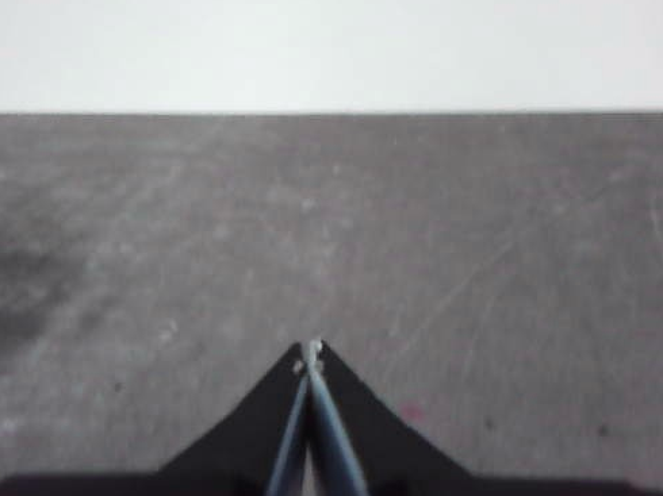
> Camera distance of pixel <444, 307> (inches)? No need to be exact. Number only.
15
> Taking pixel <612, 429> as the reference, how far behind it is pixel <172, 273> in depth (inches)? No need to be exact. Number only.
5
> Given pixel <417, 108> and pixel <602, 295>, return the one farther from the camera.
pixel <417, 108>
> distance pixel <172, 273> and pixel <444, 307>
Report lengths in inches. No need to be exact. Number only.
8
